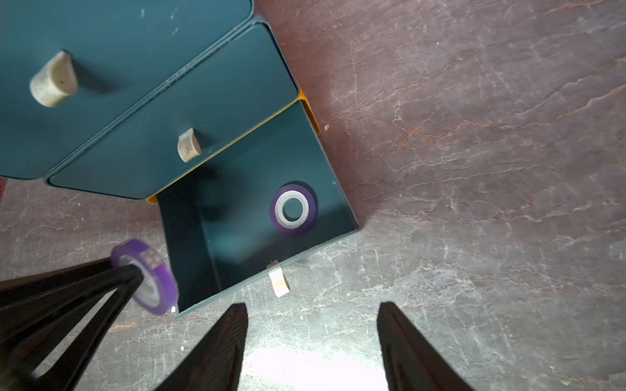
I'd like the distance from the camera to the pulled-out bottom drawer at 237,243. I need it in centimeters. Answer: About 26.7 cm from the camera.
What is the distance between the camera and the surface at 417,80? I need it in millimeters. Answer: It's roughly 246 mm from the lens.
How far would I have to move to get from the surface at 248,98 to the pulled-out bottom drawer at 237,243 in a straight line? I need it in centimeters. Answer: Straight line: 16.5 cm.
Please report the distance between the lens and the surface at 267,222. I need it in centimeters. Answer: Maybe 26.2 cm.
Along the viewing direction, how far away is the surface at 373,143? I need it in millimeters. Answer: Close to 247 mm.
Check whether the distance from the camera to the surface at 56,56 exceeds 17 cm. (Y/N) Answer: N
